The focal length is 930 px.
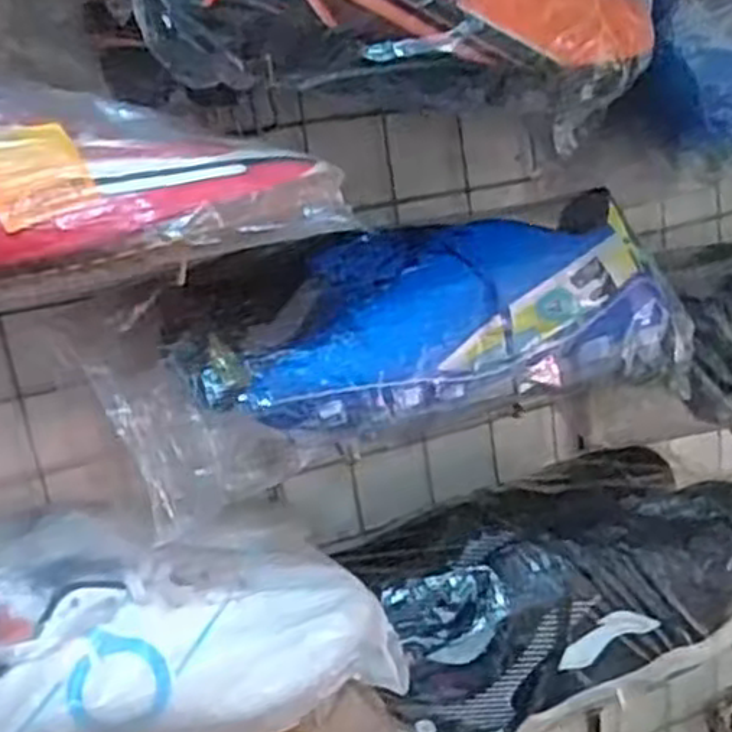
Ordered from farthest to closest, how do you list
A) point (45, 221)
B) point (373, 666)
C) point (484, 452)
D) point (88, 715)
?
1. point (484, 452)
2. point (373, 666)
3. point (88, 715)
4. point (45, 221)

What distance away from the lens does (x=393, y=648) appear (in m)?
0.498

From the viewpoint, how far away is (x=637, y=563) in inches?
21.68

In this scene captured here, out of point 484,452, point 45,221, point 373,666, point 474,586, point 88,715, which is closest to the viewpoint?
point 45,221

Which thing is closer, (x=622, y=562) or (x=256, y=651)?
(x=256, y=651)

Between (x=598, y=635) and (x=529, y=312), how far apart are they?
19.9cm

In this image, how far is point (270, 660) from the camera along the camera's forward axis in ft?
1.564

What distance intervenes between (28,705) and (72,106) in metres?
0.271

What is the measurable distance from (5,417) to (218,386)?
214mm

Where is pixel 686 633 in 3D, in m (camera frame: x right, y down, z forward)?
(0.190, 0.158, 0.548)

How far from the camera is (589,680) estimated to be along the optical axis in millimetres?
544

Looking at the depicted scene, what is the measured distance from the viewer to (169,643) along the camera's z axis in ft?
1.507

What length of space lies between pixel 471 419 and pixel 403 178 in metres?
0.188

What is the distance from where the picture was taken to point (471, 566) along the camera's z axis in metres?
0.546

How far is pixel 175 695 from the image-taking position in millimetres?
453

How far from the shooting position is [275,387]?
438 mm

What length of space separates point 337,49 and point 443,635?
0.319 metres

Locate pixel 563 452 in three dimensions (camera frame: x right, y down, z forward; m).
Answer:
(0.156, 0.068, 0.732)

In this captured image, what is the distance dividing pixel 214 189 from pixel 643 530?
33.8cm

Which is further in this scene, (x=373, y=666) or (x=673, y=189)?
(x=673, y=189)

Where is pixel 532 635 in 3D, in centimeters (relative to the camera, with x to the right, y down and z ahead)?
(9.6, 15.6, 53.5)

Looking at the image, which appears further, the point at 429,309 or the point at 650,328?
the point at 650,328

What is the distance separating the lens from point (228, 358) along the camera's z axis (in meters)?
0.440
